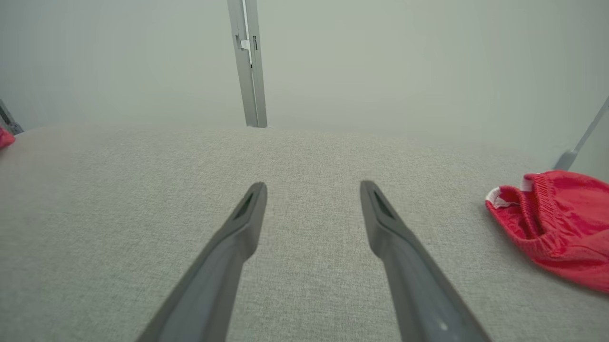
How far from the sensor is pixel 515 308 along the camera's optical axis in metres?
0.17

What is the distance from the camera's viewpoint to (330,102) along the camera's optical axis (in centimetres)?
70.0

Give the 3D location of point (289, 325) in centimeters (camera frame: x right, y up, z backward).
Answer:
(-1.1, -11.2, -16.7)

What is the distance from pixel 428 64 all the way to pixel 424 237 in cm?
55.1

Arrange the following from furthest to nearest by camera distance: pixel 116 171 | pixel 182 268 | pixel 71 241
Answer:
pixel 116 171 → pixel 71 241 → pixel 182 268

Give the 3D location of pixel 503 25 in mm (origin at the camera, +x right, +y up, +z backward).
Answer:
(473, 344, -536)

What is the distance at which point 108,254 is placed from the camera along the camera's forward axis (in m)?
0.21

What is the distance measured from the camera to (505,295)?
0.18 meters

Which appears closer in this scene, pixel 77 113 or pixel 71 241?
pixel 71 241

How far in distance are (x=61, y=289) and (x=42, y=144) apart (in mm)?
365

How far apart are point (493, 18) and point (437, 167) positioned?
47.9cm

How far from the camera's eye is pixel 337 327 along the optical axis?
16.6 cm

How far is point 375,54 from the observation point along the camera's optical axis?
613 millimetres

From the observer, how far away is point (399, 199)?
0.889 feet

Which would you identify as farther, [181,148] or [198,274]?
[181,148]

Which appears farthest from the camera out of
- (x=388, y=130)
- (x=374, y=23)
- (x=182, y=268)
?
(x=388, y=130)

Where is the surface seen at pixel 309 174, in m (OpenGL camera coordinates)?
(0.008, -0.006, -0.310)

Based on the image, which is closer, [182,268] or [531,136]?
[182,268]

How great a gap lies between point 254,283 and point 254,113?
2.103 ft

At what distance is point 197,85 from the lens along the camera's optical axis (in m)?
0.73

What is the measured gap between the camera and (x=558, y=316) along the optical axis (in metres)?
0.17

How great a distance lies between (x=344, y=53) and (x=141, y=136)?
0.52 metres

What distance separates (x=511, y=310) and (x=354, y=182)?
0.595 feet
